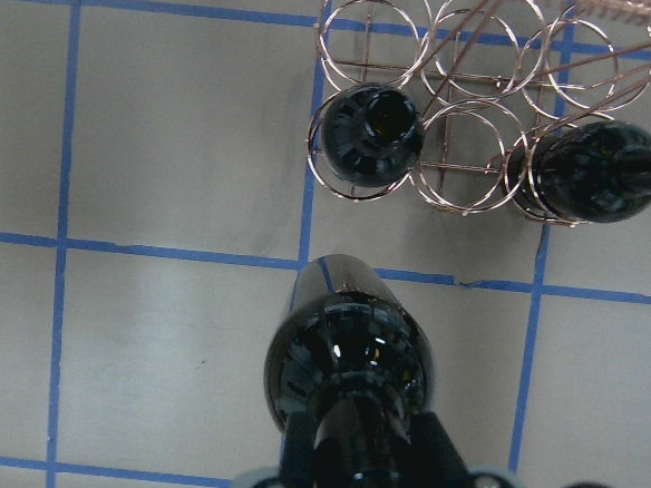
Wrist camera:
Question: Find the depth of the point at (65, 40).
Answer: 19.9 in.

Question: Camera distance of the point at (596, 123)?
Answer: 13.7 in.

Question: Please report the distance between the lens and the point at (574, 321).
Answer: 20.5 in.

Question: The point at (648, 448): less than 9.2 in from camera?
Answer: No.

